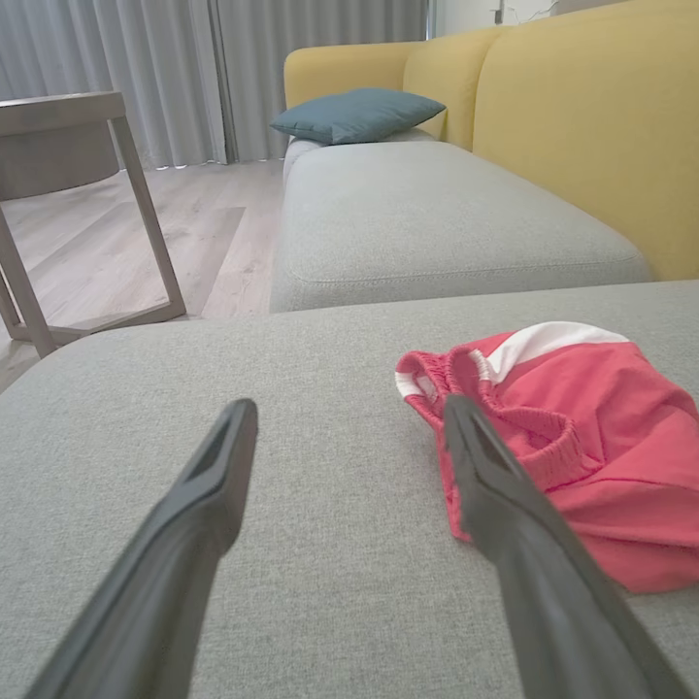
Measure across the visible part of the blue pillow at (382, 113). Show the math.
Actual size ≈ 64.7 cm
Opposite edges: (271, 122), (445, 109)
Apparent size = √((445 - 271)² + (122 - 109)²) = 174 px
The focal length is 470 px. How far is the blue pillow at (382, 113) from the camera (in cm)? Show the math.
Depth = focal length · actual size / apparent size = 470 · 64.7 / 174 = 174.8 cm
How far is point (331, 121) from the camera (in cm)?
157.8
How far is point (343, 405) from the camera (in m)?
0.33
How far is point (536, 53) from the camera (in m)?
1.08
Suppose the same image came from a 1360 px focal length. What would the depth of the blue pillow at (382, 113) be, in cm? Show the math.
Depth = focal length · actual size / apparent size = 1360 · 64.7 / 174 = 505.7 cm
